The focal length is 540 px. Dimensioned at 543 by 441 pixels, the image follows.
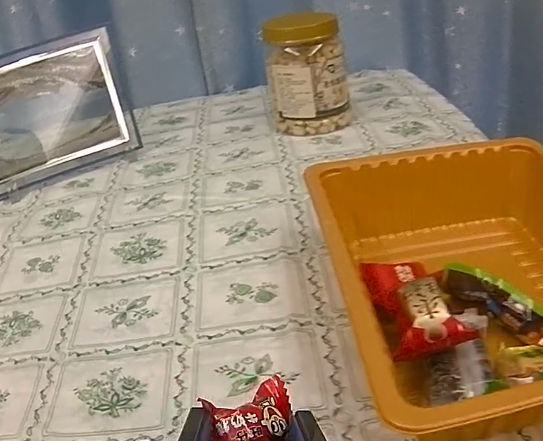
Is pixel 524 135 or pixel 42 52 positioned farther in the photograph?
pixel 524 135

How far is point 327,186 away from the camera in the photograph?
44.3cm

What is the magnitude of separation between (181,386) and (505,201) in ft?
1.036

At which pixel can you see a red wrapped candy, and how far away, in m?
(247, 431), 0.135 m

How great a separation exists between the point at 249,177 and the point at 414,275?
10.08 inches

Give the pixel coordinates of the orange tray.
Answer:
(471, 168)

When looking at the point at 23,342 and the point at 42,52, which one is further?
the point at 42,52

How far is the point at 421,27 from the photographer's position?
3.052ft

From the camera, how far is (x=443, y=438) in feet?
0.843

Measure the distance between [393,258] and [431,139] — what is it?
22.5cm

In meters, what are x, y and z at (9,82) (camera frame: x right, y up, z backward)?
(-0.321, 0.181, -0.615)

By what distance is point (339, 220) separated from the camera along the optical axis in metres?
0.443

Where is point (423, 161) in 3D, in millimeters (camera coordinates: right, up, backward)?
(126, 51, -444)

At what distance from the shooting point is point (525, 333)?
0.318 metres

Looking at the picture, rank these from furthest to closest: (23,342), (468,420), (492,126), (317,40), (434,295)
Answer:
1. (492,126)
2. (317,40)
3. (23,342)
4. (434,295)
5. (468,420)

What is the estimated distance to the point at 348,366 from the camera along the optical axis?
338 millimetres

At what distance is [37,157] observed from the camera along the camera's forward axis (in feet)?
2.102

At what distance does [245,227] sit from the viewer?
0.498 metres

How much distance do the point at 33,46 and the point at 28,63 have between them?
0.92 inches
